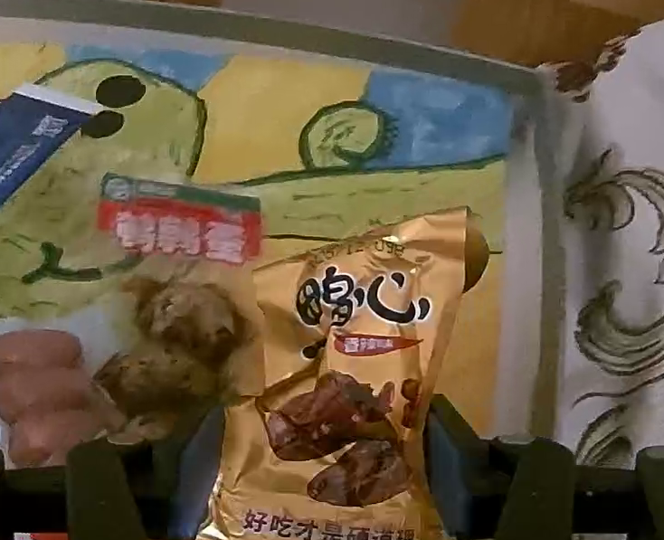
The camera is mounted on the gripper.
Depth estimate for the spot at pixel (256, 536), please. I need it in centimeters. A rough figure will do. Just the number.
13
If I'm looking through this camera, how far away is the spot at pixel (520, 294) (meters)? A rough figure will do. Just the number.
0.22
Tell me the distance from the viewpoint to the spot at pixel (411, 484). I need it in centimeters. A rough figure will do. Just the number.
13
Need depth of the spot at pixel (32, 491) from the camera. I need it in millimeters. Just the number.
81
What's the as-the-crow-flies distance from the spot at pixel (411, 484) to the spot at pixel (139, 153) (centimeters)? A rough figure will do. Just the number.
19
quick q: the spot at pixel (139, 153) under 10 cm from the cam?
No
